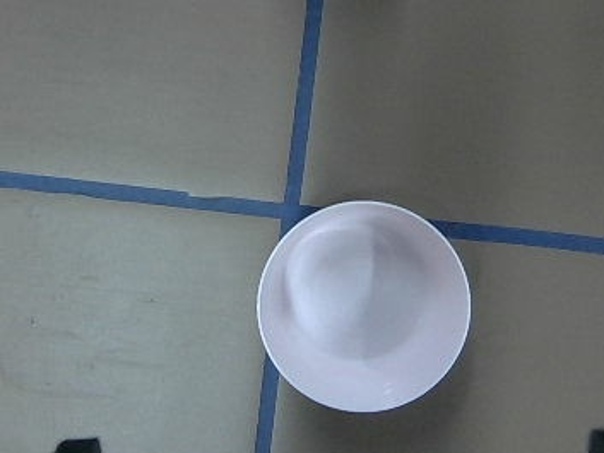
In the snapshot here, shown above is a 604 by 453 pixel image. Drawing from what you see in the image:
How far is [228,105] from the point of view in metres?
0.484

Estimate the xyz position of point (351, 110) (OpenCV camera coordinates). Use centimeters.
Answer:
(3.0, -7.2, 48.5)

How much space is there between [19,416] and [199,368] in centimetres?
11.8

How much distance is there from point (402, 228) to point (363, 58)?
107mm

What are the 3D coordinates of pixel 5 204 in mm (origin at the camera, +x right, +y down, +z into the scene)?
(-185, -14, 490)

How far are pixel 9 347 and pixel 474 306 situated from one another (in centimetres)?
29.2

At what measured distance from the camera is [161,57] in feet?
1.575

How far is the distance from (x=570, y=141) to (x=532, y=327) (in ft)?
0.385

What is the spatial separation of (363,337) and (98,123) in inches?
8.30

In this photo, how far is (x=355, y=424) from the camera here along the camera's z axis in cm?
50.9

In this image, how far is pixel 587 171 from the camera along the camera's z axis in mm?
490

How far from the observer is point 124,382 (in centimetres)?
50.5

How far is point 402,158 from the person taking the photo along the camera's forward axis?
1.602ft

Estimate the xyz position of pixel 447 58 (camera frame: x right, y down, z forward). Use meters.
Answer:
(0.089, -0.102, 0.481)

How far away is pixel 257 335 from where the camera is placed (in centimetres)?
50.2

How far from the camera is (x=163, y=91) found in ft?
1.583

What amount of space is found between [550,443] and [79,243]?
0.319m

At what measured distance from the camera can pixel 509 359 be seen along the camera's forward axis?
0.504 m
